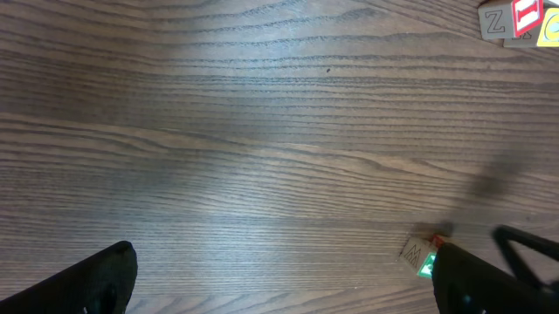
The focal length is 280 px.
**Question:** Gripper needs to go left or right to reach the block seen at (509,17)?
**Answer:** right

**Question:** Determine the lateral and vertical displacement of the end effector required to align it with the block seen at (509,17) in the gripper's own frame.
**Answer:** right 18.7 centimetres, up 7.5 centimetres

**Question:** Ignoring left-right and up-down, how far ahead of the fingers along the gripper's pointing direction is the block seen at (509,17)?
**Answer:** 18.5 centimetres

